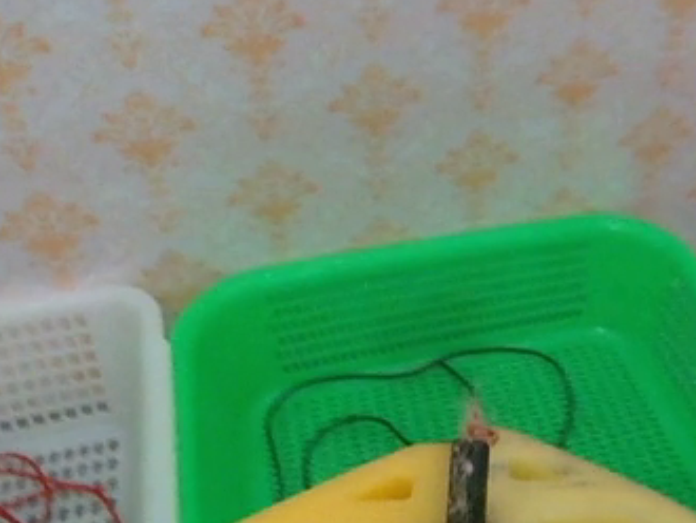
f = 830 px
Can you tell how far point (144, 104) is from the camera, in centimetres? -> Maybe 51.2 cm.
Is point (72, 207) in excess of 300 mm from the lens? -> Yes.
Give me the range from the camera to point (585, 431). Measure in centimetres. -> The camera is 59.4 cm from point (585, 431).
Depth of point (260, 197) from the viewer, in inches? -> Depth: 22.5 in.
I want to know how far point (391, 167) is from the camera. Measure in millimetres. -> 573 mm, roughly.
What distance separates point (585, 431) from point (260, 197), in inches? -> It's about 11.2 in.
